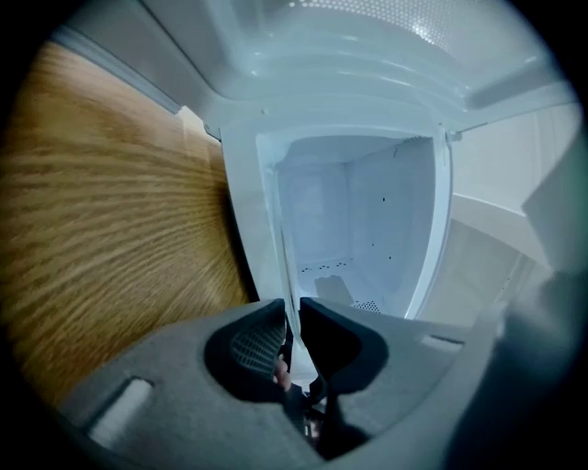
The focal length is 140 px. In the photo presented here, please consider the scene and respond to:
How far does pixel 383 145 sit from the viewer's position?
149 millimetres

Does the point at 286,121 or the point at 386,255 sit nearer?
the point at 286,121

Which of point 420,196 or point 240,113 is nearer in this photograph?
point 240,113

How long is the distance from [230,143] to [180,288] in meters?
0.104

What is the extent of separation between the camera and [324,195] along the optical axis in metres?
0.345

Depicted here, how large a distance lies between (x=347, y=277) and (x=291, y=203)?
0.785ft

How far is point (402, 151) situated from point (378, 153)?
0.205 feet

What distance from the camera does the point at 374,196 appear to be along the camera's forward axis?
0.245 meters

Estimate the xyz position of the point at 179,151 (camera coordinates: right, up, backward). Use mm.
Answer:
(-75, 54, -68)

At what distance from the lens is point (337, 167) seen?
0.320 meters

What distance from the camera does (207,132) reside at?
0.075 meters

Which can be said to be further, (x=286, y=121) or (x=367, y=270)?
(x=367, y=270)

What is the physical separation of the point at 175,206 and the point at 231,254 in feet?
0.249

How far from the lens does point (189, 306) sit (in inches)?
2.57

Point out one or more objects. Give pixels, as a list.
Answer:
- clear glass turntable plate (283,247)

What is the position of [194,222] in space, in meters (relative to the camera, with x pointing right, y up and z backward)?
(-0.069, 0.007, -0.083)

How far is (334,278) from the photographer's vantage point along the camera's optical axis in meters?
0.338

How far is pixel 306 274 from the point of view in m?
0.370
